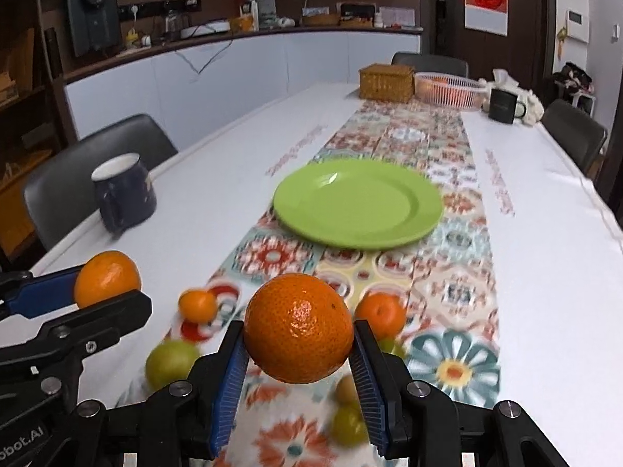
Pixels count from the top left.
If the arm's fingers were set just wide enough for the black mug at [125, 196], would they be too narrow for the larger orange at [298, 321]? No.
If the larger orange at [298, 321] and the black mug at [125, 196] swapped places, which way would the larger orange at [298, 321] have to move across the image, left or right? Left.
In a mirrored, selfie-style preview of this shot, which way from the black mug at [125, 196] is the larger orange at [298, 321]: right or left? Left.
Would a sleeve tailored to the larger orange at [298, 321] be too loose on the black mug at [125, 196]? No.
Judging sizes from this photo as if everything were the same distance away, would you overestimate or underestimate the size of the black mug at [125, 196] relative to the larger orange at [298, 321]? Underestimate.
